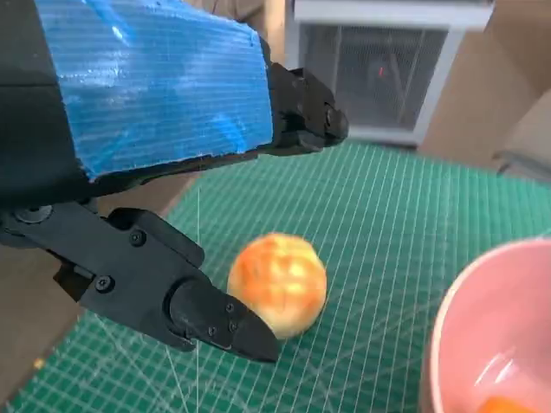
- the spot at column 27, row 300 or the spot at column 506, row 15 in front: spot at column 27, row 300
- the spot at column 424, row 31 vs the spot at column 355, row 105 farther: spot at column 355, row 105
- the spot at column 252, row 256 depth (centimeters): 25.1
- sensor-to-spot at column 531, row 288 distance (centimeters): 21.6
